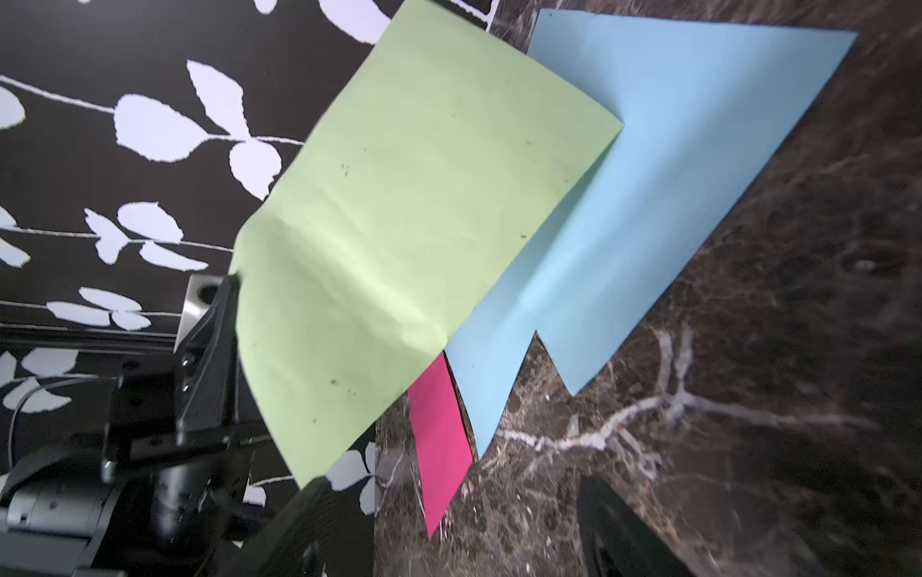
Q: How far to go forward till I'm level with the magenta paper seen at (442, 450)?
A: 0.173 m
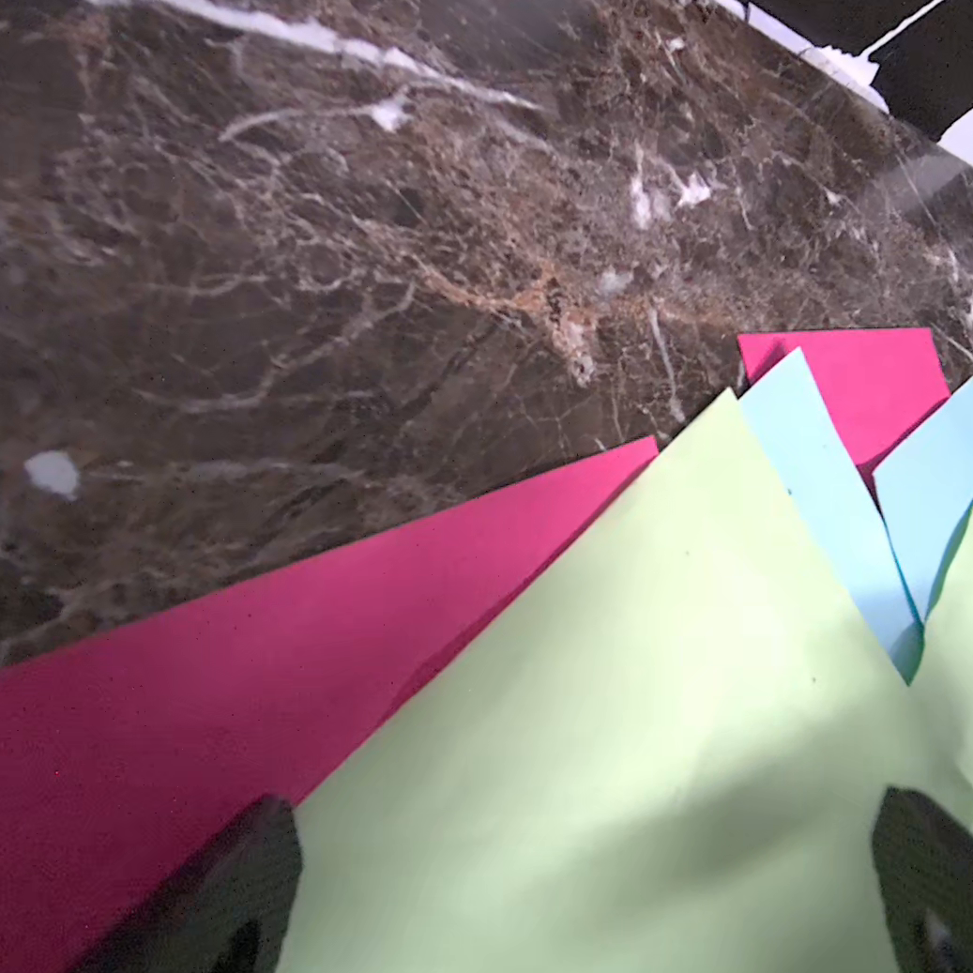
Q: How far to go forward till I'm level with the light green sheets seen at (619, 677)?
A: 0.042 m
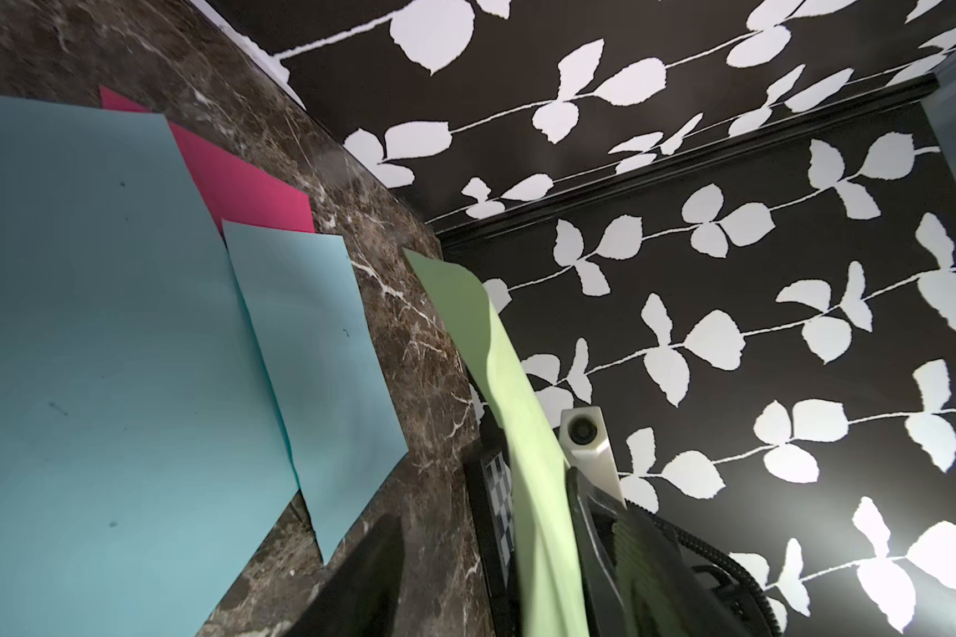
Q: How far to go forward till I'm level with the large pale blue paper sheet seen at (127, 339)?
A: 0.079 m
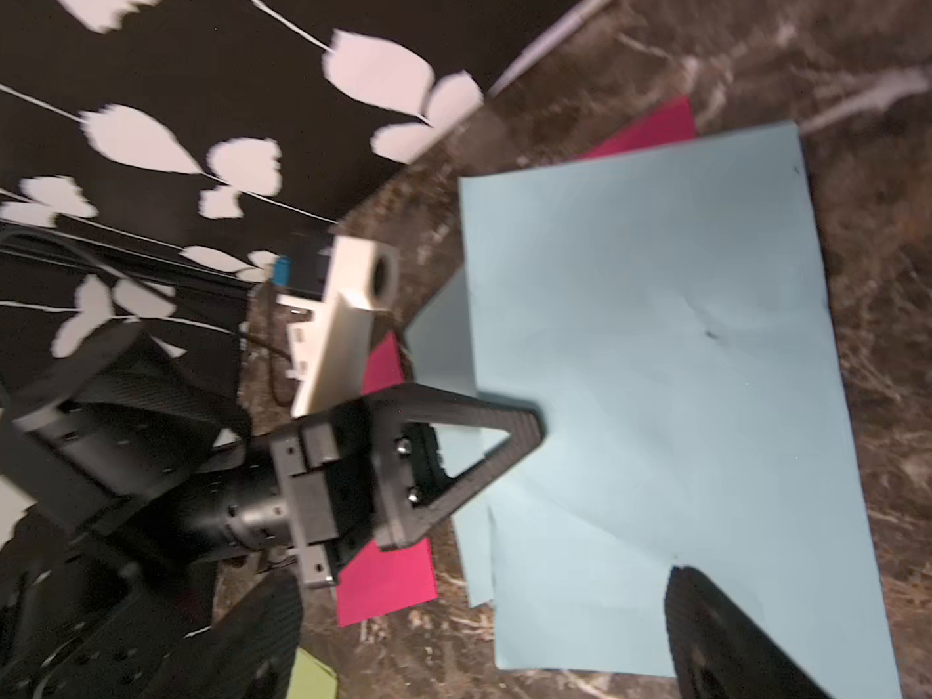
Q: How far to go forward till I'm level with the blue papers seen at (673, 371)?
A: 0.108 m
